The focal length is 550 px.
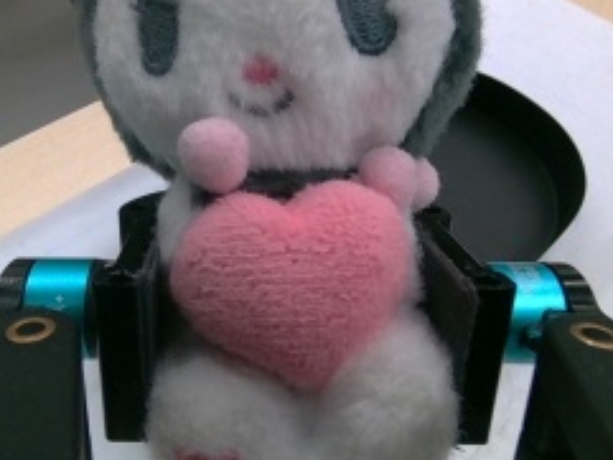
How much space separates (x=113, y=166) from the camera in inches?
13.92

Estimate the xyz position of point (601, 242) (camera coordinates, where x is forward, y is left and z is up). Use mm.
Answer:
(354, -172, -7)

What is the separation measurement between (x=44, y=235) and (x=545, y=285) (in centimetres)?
27.9

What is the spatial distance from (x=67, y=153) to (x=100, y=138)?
2.5cm

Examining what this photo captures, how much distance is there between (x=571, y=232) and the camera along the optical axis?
13.96 inches

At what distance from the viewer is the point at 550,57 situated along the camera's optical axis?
0.456m

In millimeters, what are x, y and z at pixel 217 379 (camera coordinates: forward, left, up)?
(70, 12, -19)

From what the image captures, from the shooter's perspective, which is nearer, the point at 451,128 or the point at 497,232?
the point at 497,232

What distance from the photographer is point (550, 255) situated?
1.124 ft

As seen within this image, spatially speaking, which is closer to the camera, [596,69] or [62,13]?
[596,69]

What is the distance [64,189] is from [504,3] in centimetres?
39.4

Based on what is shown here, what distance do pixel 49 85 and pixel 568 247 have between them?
1.261 metres

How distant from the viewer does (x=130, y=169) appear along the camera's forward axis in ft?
1.102

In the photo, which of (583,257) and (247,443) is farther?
(583,257)

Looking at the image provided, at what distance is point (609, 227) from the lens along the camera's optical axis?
0.362m

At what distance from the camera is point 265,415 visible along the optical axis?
6.9 cm

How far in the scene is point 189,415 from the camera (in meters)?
0.068
